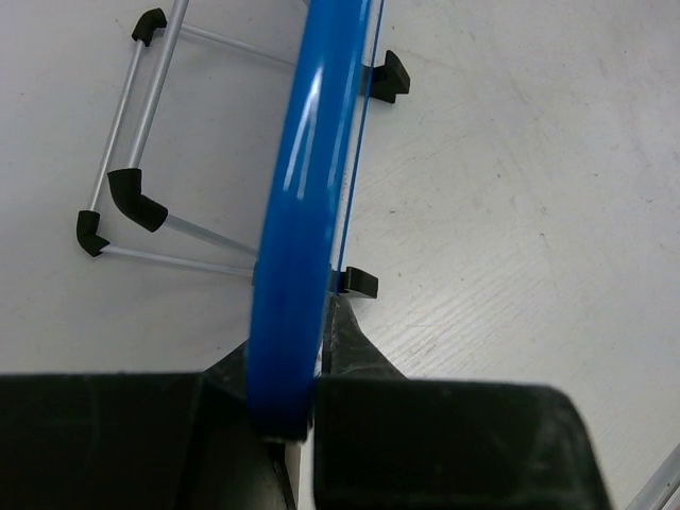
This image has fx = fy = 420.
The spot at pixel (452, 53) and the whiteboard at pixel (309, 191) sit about 13 in from each other.
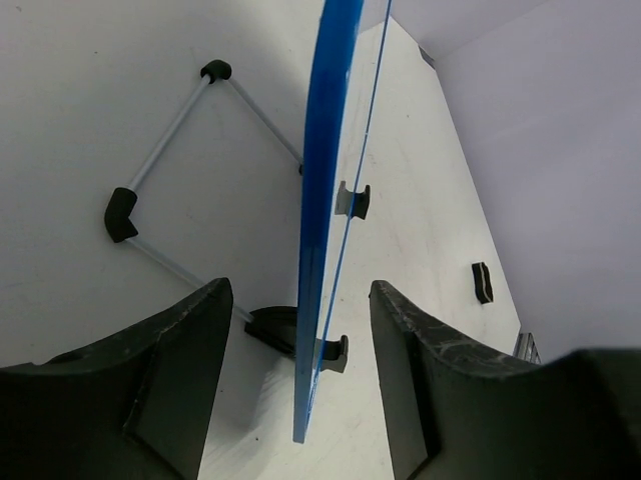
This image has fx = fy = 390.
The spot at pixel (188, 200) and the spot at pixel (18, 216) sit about 3 in from each other.
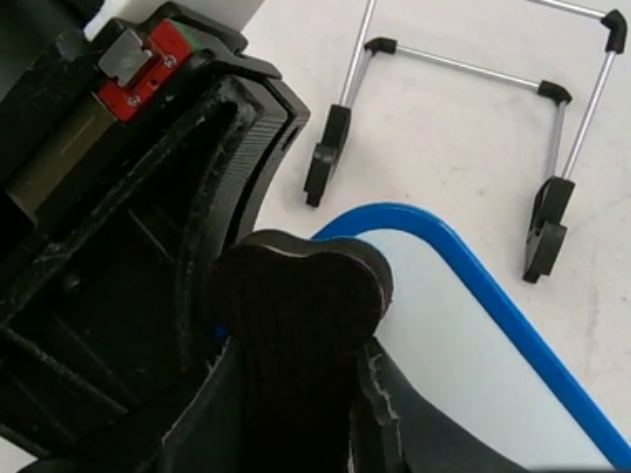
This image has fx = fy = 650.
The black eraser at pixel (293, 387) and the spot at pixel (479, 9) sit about 19 in from each other.
